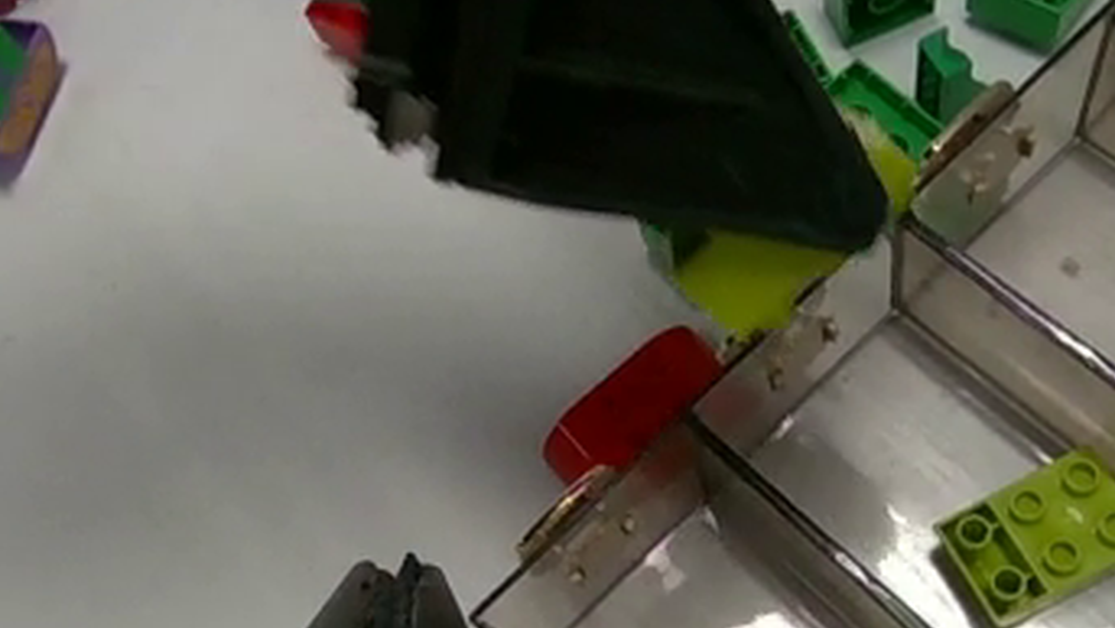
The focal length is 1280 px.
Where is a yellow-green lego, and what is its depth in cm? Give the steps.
Pixel: (1054, 532)
Edges: (1015, 481), (1074, 590)
Span in pixels = sqrt((1074 - 1015)**2 + (590 - 481)**2) = 124 px
Actual span ~ 3.2 cm
Distance from the camera = focal length * actual span / span in pixels = 1280 * 3.2 / 124 = 33.0 cm
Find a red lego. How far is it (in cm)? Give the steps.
Pixel: (671, 369)
Edges: (558, 474), (703, 339)
Span in pixels = sqrt((703 - 558)**2 + (474 - 339)**2) = 198 px
Actual span ~ 6.2 cm
Distance from the camera = focal length * actual span / span in pixels = 1280 * 6.2 / 198 = 40.1 cm
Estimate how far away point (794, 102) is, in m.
0.23
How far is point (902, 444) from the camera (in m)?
0.38
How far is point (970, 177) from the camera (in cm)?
35.8
